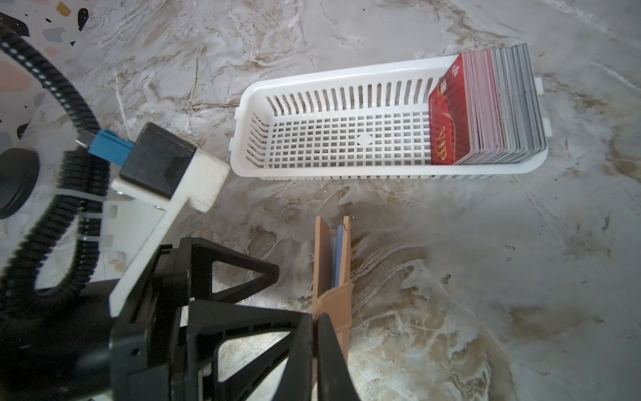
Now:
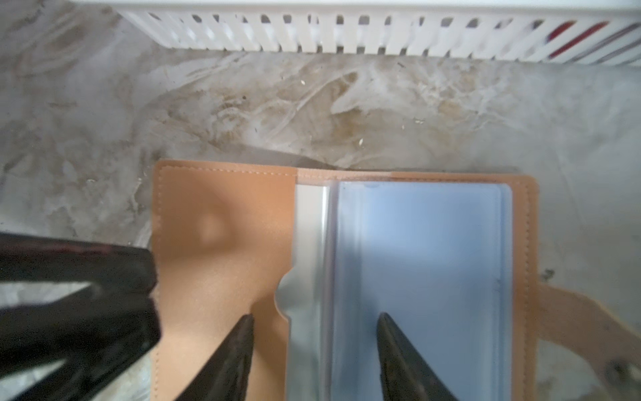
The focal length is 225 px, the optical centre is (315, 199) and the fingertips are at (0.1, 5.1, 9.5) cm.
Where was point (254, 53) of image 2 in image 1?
[302, 180]
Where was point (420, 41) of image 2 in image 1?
[375, 173]
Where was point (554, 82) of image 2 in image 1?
[438, 186]
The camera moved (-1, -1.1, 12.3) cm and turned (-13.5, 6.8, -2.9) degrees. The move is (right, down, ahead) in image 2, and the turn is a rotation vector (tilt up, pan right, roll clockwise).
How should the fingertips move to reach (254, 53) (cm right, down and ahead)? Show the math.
In image 1: (302, 180)
Lens distortion: small, but non-square pixels can throw off triangulation
Depth ≈ 11.5 cm
Right of the camera ≈ -3.1 cm
Down from the camera ≈ -7.0 cm
From the fingertips = (right, down, depth) - fingertips = (-3.1, -7.0, 11.5) - (0.1, 5.1, 9.5) = (-3.2, -12.1, 2.0) cm
Between the fingers? no
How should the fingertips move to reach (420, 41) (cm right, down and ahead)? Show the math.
In image 1: (375, 173)
Lens distortion: small, but non-square pixels can throw off triangulation
Depth ≈ 9.5 cm
Right of the camera ≈ 4.4 cm
Down from the camera ≈ -6.2 cm
From the fingertips = (right, down, depth) - fingertips = (4.4, -6.2, 9.5) - (0.1, 5.1, 9.5) = (4.3, -11.3, 0.0) cm
Between the fingers? no
